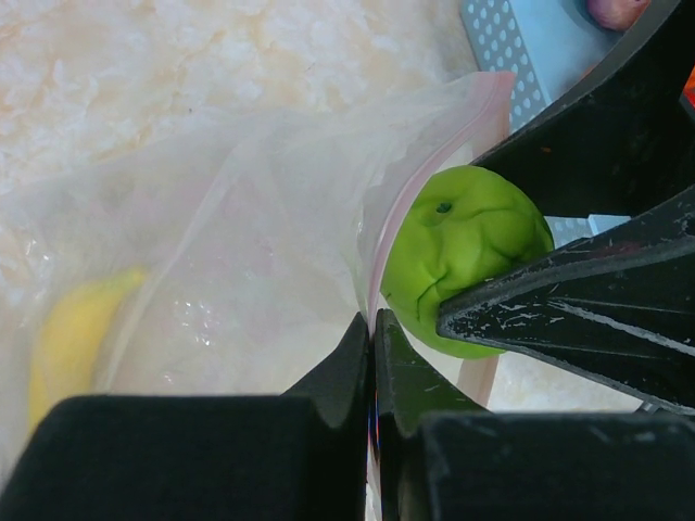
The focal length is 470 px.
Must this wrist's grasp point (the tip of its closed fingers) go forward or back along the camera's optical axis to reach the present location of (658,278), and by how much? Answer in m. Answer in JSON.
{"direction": "back", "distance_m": 0.034}

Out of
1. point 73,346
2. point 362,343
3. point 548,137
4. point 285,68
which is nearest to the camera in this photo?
point 362,343

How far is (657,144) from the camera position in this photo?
16.5 centimetres

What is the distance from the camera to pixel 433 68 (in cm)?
42.1

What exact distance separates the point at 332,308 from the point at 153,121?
20.5 centimetres

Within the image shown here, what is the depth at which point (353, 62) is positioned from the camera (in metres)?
0.409

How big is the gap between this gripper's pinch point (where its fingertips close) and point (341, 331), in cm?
23.9

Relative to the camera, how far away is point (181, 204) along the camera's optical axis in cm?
37.5

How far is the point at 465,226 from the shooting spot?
145mm

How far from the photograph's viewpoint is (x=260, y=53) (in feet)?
1.300

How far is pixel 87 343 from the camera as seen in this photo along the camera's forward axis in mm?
354

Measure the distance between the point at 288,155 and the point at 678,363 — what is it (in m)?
0.320

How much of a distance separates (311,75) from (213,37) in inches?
3.31

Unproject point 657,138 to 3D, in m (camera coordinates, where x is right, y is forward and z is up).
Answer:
(0.113, 0.163, 0.045)

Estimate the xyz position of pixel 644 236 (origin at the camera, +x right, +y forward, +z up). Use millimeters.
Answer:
(71, 107, 6)

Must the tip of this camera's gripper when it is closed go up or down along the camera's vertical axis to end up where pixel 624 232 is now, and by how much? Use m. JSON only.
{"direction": "up", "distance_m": 0.026}

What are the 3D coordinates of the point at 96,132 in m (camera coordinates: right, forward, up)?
(-0.192, 0.369, 0.098)

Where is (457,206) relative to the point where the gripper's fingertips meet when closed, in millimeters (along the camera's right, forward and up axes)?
(27, 1, 37)

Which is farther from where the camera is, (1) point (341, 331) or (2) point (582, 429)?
(1) point (341, 331)

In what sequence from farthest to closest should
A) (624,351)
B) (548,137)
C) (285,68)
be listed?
1. (285,68)
2. (548,137)
3. (624,351)

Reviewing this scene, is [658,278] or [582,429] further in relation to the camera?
[658,278]

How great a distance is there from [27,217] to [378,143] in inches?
10.82

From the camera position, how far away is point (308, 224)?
0.387 m

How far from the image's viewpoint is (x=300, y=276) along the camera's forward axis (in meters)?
0.384

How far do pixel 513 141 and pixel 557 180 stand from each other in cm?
2.6

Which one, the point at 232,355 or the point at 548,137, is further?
the point at 232,355

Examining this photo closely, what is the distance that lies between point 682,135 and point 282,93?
0.310 meters
